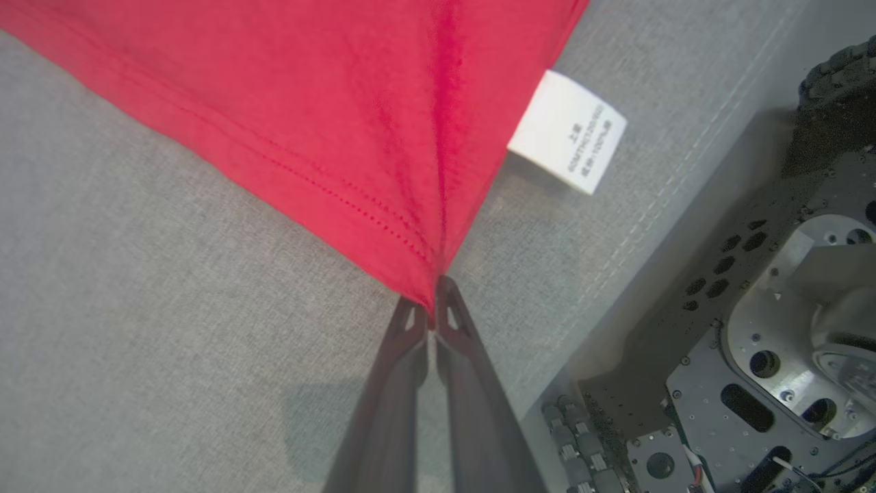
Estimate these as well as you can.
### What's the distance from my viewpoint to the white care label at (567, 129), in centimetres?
Approximately 10 cm.

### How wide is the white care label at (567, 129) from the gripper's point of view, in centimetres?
Close to 3 cm.

